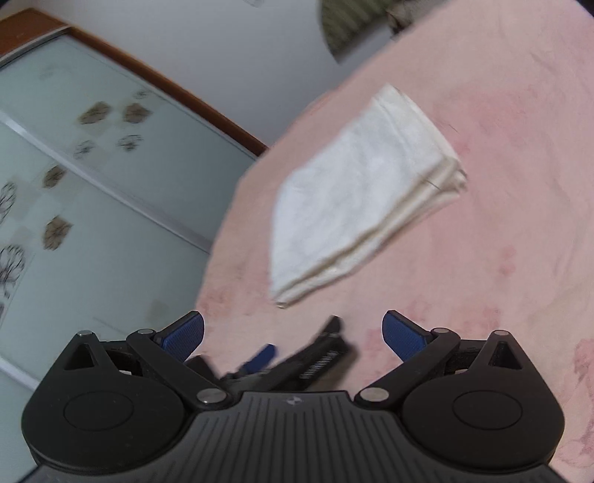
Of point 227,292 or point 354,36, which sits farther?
point 354,36

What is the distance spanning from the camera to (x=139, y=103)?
120.5cm

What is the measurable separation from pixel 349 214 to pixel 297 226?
0.106 metres

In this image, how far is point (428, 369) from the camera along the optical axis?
0.065 meters

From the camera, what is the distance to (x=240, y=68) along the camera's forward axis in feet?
4.277

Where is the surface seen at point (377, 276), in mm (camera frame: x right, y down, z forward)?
(80, 25, 264)

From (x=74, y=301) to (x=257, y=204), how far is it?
0.673m

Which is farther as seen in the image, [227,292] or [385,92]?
[227,292]

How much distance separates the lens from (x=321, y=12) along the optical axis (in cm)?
98.6

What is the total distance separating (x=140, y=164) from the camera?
107.9cm

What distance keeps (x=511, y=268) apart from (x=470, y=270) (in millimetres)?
35

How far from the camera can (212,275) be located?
628 millimetres

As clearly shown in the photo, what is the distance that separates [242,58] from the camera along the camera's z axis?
1.251 meters

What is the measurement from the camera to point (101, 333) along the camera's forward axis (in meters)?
0.693

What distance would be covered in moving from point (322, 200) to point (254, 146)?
1.465m

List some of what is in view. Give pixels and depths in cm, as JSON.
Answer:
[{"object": "folded pants", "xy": [356, 193], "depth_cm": 31.4}]

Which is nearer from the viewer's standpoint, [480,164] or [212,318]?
[480,164]

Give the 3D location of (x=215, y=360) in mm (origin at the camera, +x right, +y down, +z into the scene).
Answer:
(-137, 188, 434)
